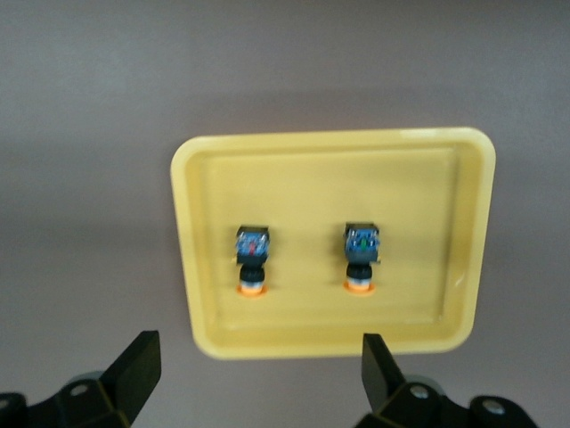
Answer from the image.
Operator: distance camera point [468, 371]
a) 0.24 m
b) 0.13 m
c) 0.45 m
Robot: c
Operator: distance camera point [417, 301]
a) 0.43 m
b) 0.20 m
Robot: a
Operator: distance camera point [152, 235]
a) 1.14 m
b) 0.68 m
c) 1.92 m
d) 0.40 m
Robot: d
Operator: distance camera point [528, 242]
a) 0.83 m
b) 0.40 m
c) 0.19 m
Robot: b
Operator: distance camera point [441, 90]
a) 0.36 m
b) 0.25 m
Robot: a
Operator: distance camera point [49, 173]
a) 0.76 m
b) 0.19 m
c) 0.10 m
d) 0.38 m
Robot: d
